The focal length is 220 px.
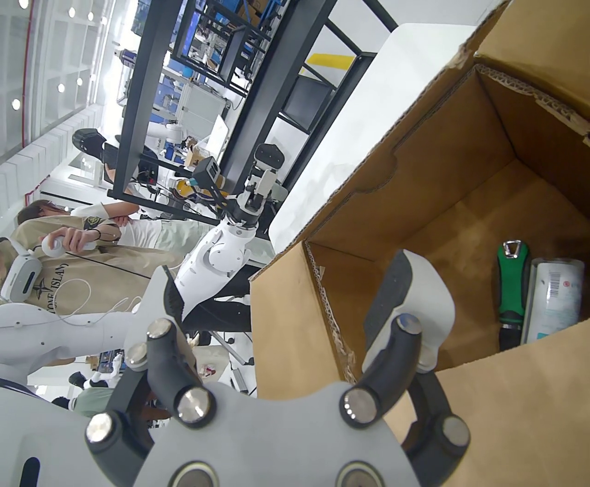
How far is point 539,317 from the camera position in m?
0.179

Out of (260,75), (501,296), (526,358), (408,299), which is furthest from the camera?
(260,75)

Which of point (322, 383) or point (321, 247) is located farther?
point (321, 247)

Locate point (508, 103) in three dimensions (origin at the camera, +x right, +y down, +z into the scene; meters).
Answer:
(0.176, -0.117, 0.166)

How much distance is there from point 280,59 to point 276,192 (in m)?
0.467

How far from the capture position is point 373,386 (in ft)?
0.204

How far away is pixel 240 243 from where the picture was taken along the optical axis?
0.493 m

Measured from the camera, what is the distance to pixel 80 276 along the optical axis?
2.367 feet

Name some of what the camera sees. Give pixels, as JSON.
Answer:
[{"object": "white cylindrical can", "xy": [552, 295]}]

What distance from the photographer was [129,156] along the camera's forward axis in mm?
578

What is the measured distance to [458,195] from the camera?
28.0 centimetres

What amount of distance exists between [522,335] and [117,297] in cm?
98.5

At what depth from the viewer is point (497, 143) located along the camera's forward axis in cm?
22.1

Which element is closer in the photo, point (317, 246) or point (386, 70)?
point (317, 246)

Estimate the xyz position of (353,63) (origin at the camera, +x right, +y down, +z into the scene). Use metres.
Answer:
(0.262, -0.783, 0.921)

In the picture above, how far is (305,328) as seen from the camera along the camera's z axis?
0.241m

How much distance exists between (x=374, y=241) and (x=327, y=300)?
0.129 meters

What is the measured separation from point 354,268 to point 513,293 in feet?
0.558
